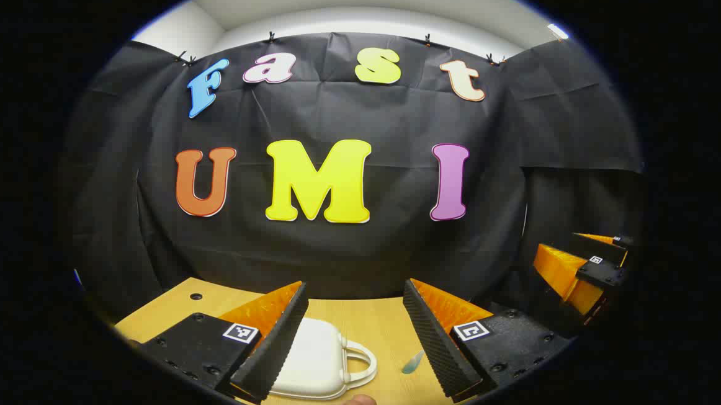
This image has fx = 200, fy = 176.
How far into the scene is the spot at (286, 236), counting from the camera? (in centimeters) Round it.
57 cm
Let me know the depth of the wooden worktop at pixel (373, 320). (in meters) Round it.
0.48 m
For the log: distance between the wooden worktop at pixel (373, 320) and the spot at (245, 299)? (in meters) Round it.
0.43 m
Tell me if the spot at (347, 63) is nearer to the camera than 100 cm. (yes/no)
Yes
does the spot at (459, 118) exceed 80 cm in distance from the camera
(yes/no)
No
